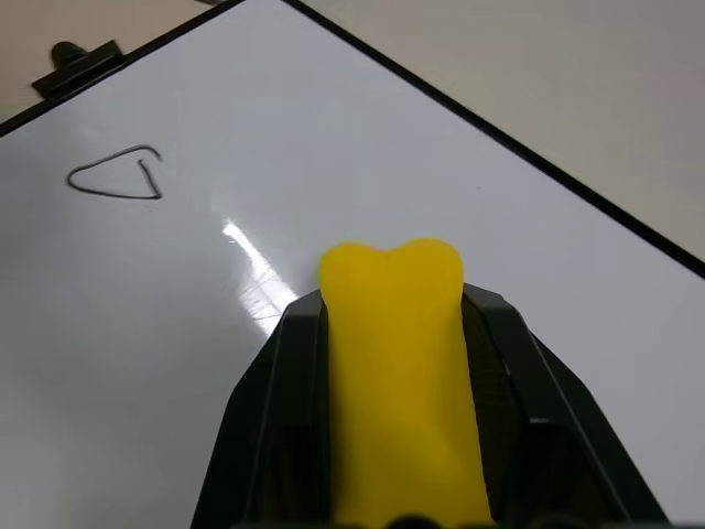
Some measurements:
Is the point at (308,229) out past 7.8 cm from the camera?
[A] Yes
[B] No
Answer: A
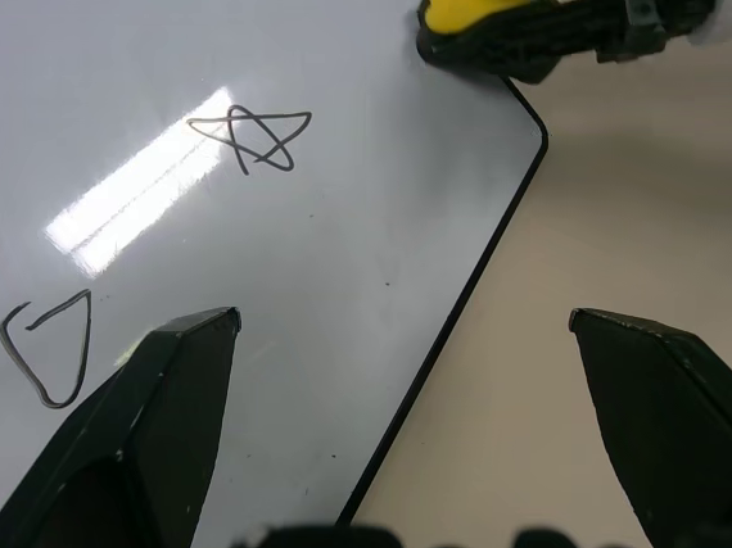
Is the point at (37,163) out past 20 cm from the camera?
[A] No
[B] Yes
Answer: A
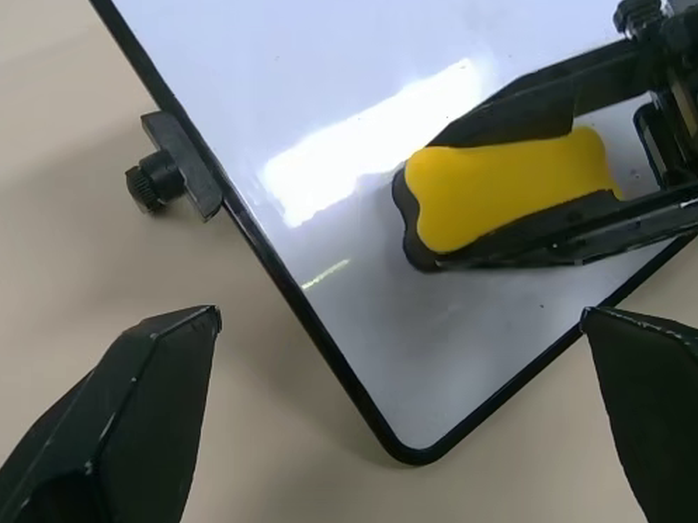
Is the point at (622,426) out past 20 cm from the camera?
[A] No
[B] Yes
Answer: A
